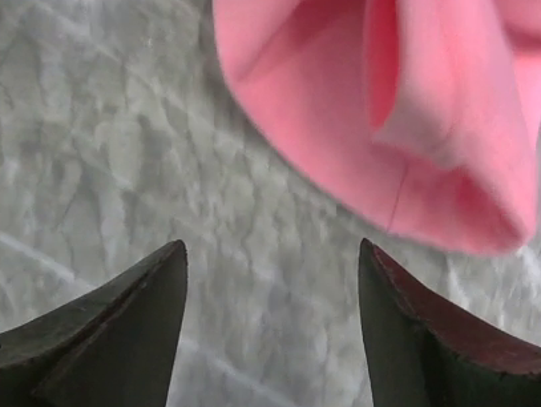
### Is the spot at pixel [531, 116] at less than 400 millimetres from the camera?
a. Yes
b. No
a. Yes

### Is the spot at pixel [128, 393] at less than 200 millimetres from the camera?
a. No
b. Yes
b. Yes

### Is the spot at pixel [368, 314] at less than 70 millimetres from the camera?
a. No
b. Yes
a. No

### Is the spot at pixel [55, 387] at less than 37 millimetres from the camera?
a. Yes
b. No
b. No

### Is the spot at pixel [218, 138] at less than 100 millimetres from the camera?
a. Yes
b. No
b. No

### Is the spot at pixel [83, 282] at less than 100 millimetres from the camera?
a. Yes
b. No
b. No

